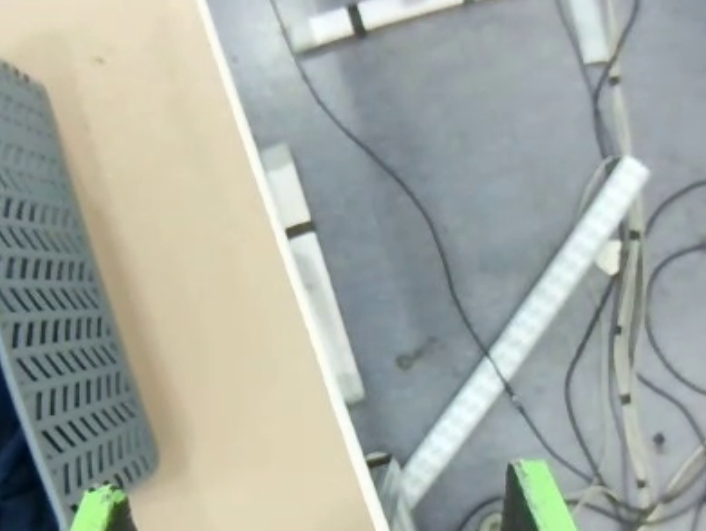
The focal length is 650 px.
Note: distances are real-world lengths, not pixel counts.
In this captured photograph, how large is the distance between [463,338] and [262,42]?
28.87 inches

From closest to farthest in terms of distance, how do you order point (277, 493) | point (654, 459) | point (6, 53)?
point (277, 493)
point (6, 53)
point (654, 459)

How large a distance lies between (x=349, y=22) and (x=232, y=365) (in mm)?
1065

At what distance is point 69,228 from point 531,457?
1079 mm

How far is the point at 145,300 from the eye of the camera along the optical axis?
0.38 meters

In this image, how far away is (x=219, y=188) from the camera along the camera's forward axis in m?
0.38

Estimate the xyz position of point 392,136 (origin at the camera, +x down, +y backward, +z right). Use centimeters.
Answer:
(-25.6, -128.6, 7.8)

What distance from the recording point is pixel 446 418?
1.25 meters

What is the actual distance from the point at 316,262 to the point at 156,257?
904 mm

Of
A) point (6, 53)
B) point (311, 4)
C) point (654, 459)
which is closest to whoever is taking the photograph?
point (6, 53)

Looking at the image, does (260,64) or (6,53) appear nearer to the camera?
(6,53)

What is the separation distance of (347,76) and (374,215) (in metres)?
0.29

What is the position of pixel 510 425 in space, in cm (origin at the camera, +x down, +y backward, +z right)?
(30.7, -123.5, 30.9)

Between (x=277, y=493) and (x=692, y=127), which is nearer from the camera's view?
(x=277, y=493)

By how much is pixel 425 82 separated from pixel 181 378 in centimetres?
103.0

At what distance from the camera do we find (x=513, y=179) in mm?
1251

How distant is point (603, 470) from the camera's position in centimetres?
119.7

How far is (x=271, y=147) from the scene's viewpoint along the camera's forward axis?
1316mm

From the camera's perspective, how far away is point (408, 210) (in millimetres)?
1279

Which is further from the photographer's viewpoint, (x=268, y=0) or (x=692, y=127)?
(x=268, y=0)

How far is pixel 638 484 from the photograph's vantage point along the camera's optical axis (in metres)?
1.18

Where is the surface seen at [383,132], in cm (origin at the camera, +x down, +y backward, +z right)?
(-26.3, -128.9, 6.1)

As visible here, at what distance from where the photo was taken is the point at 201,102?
0.38m
